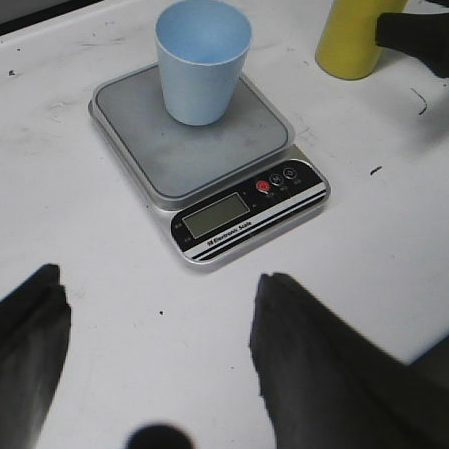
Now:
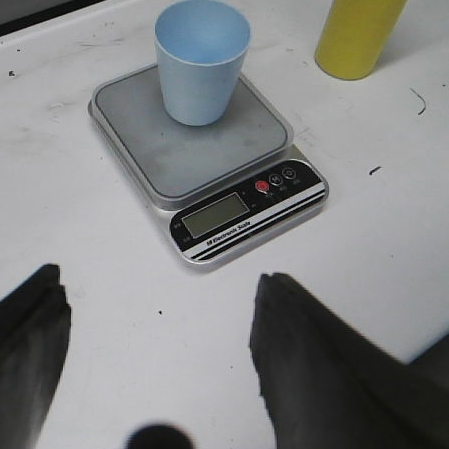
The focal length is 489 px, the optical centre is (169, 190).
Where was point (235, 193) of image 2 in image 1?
[236, 193]
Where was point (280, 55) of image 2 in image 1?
[281, 55]
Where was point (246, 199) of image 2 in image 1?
[247, 199]
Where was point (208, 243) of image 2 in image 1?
[209, 243]
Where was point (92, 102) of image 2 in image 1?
[92, 101]
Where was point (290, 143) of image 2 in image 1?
[291, 143]
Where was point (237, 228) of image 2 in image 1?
[238, 228]
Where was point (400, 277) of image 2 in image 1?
[401, 277]
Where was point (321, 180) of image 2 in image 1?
[322, 180]
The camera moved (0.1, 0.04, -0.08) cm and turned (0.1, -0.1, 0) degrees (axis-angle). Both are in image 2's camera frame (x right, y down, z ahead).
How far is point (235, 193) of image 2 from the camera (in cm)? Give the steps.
Match in image 1: (236, 193)
Lens distortion: small
Corrected for the turn = (236, 193) rotated by (-0.1, 0.1, 0) degrees = (237, 194)
Parallax in x = 237 - 235 = 2 px, too small to triangulate
Depth ≈ 41.2 cm
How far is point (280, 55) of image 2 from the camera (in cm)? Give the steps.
Match in image 1: (281, 55)
Lens distortion: small
Corrected for the turn = (281, 55) rotated by (-0.1, 0.1, 0) degrees = (282, 56)
Parallax in x = 282 - 280 = 2 px, too small to triangulate
Depth ≈ 54.0 cm
